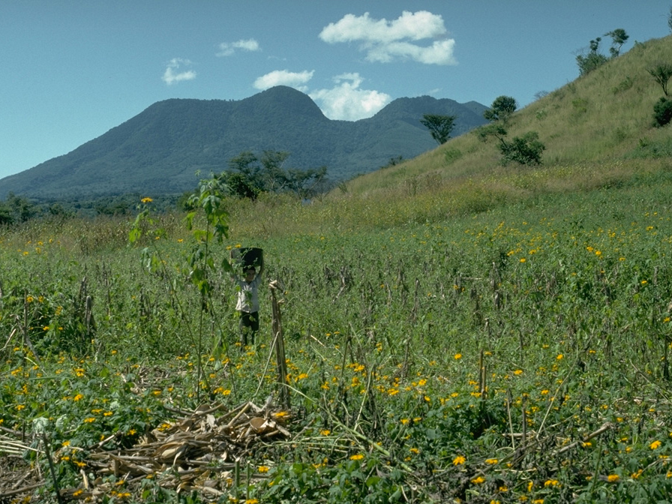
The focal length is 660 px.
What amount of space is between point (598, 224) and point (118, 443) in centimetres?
1170

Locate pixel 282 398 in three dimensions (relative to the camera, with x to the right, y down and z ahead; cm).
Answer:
(-31, 85, 384)

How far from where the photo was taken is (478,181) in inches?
879

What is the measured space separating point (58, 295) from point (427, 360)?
12.3 feet

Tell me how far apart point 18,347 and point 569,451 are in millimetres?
4686

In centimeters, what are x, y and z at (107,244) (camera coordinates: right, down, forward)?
(-522, -18, 1518)

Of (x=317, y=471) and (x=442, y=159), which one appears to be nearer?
(x=317, y=471)

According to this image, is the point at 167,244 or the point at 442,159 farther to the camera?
the point at 442,159

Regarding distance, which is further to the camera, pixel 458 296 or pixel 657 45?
pixel 657 45

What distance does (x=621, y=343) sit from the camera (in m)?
5.15

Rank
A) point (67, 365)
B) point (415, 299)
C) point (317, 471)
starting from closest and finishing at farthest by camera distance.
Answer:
1. point (317, 471)
2. point (67, 365)
3. point (415, 299)

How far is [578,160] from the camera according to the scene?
29.1m

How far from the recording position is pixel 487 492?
2849 millimetres

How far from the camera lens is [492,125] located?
42.0 m

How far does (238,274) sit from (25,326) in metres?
1.65

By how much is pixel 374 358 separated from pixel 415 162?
1620 inches

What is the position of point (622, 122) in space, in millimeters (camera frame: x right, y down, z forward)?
(14931, -6751, 34721)

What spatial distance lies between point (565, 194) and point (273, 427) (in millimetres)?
17124

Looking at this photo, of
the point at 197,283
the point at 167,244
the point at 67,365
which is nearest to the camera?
the point at 197,283

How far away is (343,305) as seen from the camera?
23.0 feet

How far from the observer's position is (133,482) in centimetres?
328

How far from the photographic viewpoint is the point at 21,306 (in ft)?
20.9

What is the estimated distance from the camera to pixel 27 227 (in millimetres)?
15055
